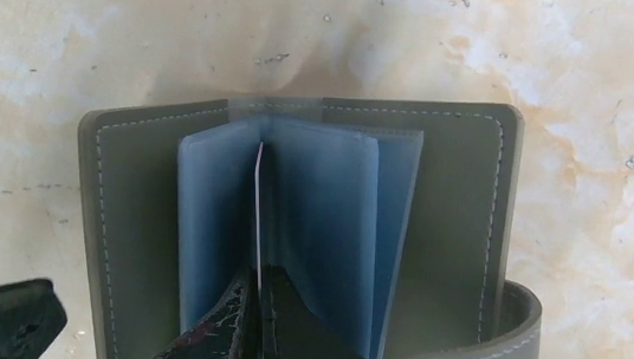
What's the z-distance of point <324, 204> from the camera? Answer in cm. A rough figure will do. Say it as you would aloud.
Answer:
Twelve centimetres
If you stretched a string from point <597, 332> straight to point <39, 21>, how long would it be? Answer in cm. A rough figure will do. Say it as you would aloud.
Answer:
Twenty-three centimetres
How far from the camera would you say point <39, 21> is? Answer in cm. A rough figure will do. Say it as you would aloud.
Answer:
Fifteen centimetres
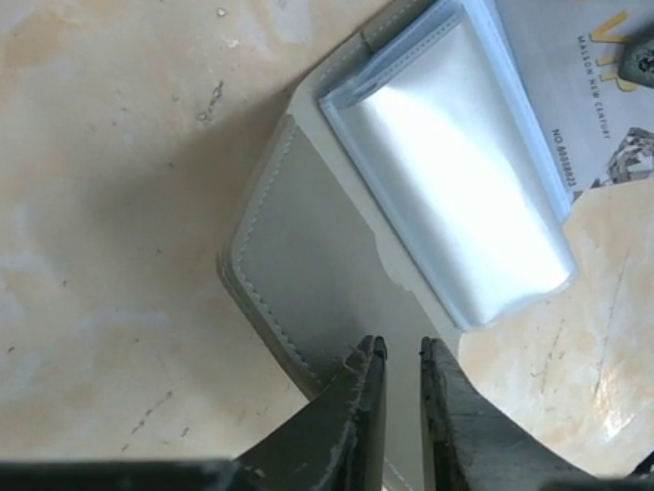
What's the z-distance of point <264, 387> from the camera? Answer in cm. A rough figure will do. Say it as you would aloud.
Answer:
Nineteen centimetres
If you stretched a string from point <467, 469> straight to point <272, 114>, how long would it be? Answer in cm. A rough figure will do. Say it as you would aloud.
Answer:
Twelve centimetres
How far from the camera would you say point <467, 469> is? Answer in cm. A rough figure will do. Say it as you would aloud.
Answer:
Seven centimetres
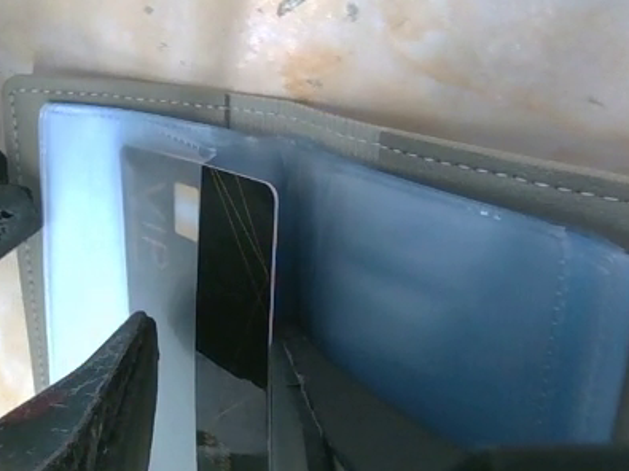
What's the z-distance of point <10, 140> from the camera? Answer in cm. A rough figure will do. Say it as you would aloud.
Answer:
Eighteen centimetres
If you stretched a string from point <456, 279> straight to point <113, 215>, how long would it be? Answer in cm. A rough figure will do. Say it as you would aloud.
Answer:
Eight centimetres
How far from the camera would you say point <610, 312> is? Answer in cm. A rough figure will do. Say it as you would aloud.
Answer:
Eleven centimetres
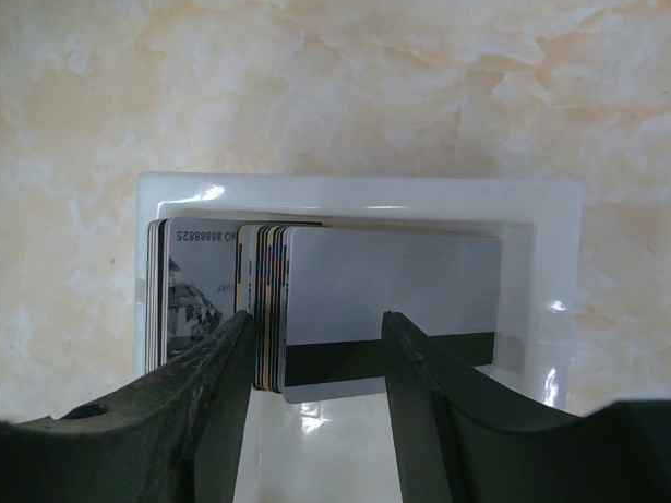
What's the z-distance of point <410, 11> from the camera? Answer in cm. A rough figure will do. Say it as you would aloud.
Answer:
Nineteen centimetres
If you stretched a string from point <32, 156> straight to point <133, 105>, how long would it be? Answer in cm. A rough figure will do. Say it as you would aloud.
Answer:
Seven centimetres
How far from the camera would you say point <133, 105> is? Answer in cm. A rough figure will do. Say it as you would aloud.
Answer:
Twenty-three centimetres
